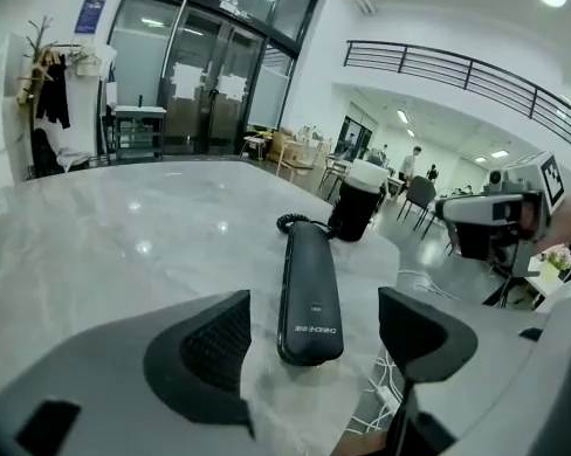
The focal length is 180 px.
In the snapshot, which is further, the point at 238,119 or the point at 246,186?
the point at 238,119

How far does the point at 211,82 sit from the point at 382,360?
139.04 inches

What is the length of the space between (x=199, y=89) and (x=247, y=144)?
1.280m

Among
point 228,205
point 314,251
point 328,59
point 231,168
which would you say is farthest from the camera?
point 328,59

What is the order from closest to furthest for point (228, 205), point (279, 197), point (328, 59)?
point (228, 205) < point (279, 197) < point (328, 59)

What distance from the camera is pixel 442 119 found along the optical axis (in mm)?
2639

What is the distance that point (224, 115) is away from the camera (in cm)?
275.2

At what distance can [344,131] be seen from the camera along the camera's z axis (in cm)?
418.2

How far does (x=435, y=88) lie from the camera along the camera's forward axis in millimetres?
2085

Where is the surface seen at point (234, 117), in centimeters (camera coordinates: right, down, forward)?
(-100.3, -201.4, 289.1)

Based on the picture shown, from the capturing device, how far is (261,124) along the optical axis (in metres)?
3.330

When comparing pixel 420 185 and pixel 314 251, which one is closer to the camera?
pixel 314 251

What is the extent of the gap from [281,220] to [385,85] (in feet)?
14.478

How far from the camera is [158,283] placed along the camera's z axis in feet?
0.628

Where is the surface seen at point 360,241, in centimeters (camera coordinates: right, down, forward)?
(16.1, 3.2, 35.8)

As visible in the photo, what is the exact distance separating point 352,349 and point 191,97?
11.140 feet

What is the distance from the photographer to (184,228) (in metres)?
0.281

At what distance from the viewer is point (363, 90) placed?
3.180 meters

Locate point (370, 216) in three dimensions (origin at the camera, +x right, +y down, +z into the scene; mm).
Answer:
(168, -20, 324)

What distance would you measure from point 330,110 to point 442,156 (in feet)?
11.078

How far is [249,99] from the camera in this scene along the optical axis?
2.798m

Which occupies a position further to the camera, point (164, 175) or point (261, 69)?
point (261, 69)

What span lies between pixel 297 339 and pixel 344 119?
5340 millimetres
